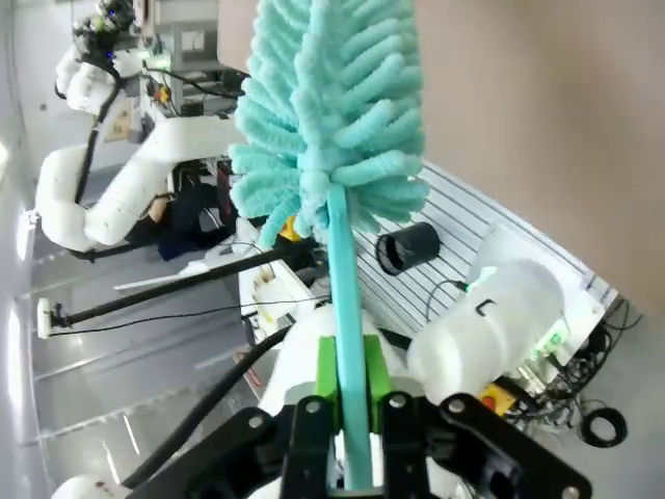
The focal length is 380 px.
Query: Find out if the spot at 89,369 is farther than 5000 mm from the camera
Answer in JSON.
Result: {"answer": false}
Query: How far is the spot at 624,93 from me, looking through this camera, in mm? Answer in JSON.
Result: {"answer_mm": 246}
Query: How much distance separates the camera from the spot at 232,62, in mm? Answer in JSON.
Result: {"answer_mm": 893}
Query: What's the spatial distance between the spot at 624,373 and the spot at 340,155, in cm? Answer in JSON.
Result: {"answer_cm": 138.2}
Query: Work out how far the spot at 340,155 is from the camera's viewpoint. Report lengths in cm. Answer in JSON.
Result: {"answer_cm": 15.1}
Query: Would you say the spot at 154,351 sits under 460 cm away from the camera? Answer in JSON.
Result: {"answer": true}
